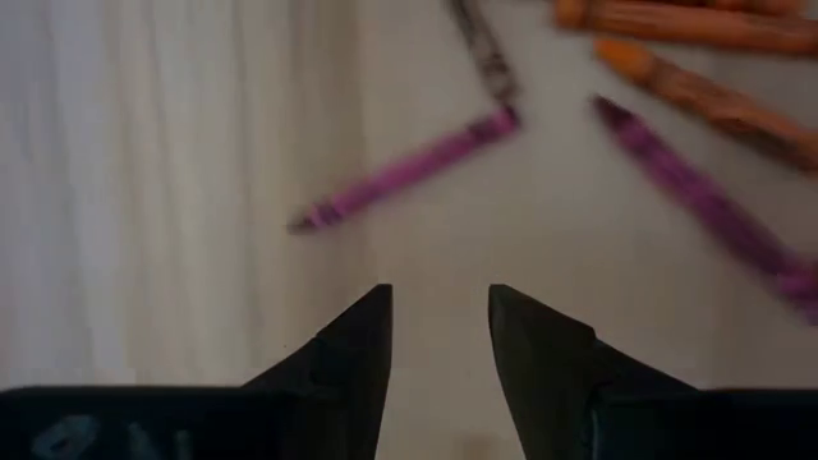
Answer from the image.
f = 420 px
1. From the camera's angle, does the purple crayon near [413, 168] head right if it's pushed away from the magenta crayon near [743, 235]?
no
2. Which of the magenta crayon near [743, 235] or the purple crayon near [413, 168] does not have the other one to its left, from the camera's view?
the purple crayon
